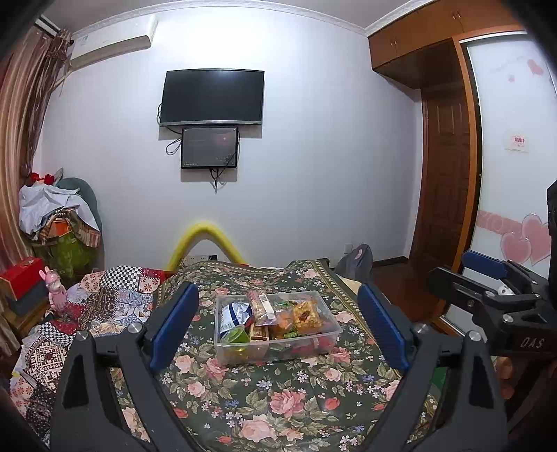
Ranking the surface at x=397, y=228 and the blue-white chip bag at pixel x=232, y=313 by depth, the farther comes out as the surface at x=397, y=228.
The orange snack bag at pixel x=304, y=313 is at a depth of 0.40 m.
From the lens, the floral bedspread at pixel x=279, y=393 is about 0.29 m away.
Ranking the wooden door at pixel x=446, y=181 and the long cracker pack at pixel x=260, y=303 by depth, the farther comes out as the wooden door.
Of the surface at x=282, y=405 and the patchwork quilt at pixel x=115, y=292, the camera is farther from the patchwork quilt at pixel x=115, y=292.
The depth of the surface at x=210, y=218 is 1.53 m.
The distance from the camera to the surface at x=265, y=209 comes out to 1.63 m.
